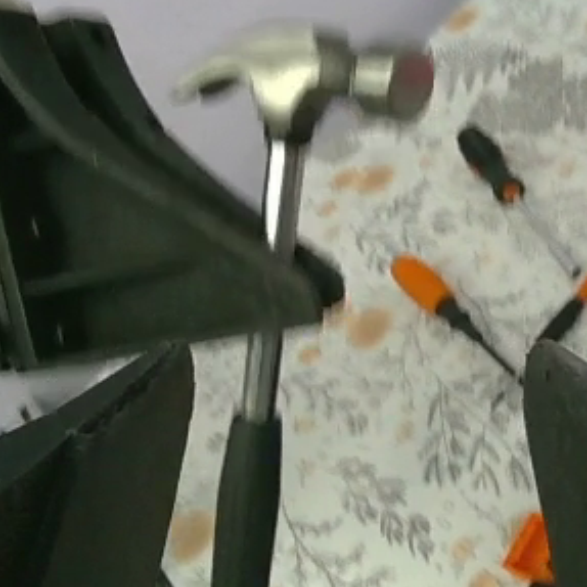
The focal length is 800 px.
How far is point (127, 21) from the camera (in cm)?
75.1
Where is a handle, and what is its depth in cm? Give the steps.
Pixel: (254, 450)
Edges: (213, 571), (268, 576)
Size in pixels = sqrt((268 - 213)^2 + (576 - 571)^2) = 55 px
Actual size ≈ 1.6 cm
Depth = focal length * actual size / size in pixels = 800 * 1.6 / 55 = 23.3 cm
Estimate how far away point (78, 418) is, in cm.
10.3
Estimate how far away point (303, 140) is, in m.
0.20
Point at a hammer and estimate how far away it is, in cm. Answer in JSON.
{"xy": [295, 68], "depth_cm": 19.0}
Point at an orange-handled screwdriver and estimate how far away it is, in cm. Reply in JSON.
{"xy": [422, 283], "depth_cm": 59.3}
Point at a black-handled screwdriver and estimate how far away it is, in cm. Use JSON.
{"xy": [481, 150], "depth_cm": 65.3}
